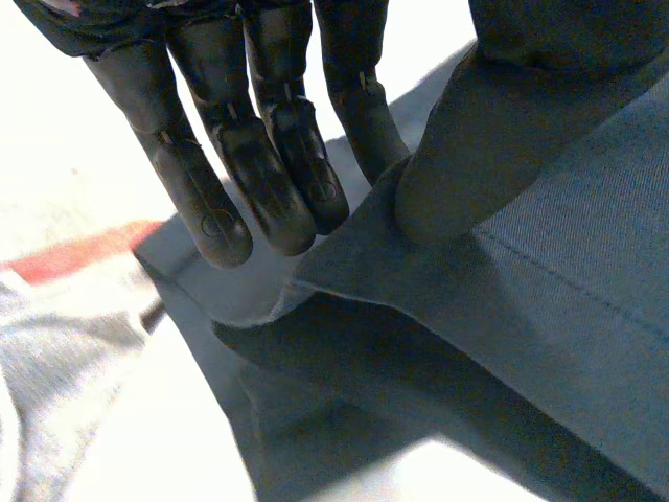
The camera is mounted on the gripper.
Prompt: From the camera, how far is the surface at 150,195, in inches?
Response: 22.4

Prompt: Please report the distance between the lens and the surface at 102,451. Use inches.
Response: 8.1

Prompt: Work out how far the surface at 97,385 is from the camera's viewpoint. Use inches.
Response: 9.8

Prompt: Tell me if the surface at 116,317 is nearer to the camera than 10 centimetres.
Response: nope

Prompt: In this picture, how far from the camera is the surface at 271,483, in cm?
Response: 16.2

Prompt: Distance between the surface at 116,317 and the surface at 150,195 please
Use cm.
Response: 34.5

